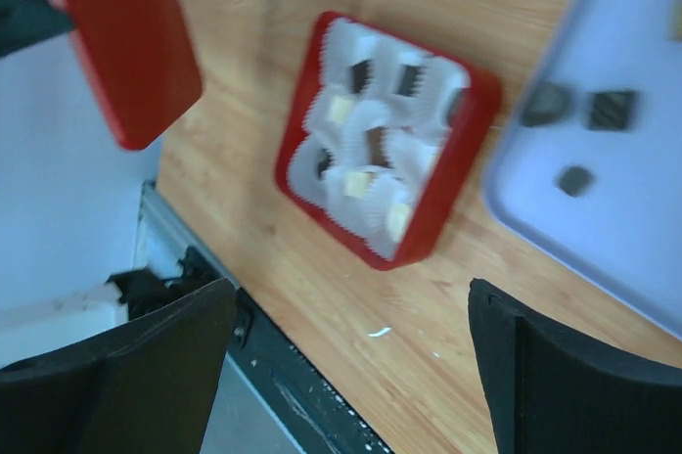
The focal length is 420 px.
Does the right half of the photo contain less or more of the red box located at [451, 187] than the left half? More
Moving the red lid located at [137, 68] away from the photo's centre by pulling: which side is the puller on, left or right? Left
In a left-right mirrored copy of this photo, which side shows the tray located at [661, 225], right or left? Left
